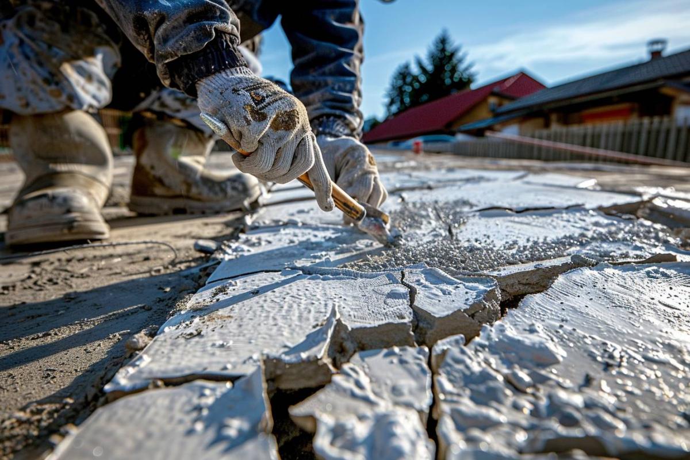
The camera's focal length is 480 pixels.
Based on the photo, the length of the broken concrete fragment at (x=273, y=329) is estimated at 12.3 inches.
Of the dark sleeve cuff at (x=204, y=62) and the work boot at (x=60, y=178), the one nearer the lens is the dark sleeve cuff.
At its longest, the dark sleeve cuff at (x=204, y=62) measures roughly 3.7 inches.
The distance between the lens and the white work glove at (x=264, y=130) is 22.0 inches.
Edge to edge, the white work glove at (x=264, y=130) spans 4.2 inches.
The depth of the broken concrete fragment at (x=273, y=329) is 18.8 inches.
